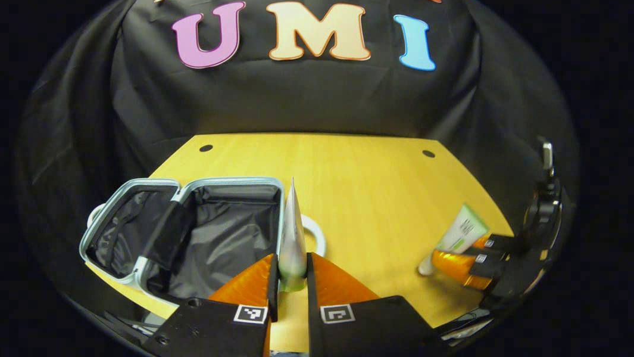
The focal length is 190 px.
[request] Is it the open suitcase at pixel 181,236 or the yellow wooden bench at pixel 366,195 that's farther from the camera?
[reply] the yellow wooden bench
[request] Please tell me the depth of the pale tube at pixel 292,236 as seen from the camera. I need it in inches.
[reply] roughly 4.1 inches
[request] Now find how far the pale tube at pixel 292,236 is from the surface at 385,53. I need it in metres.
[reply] roughly 0.732 metres
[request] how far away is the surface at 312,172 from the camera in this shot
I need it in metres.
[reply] roughly 0.529 metres
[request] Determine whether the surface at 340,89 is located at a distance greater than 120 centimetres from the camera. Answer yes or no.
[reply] no
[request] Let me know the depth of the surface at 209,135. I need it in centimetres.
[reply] roughly 72.4 centimetres
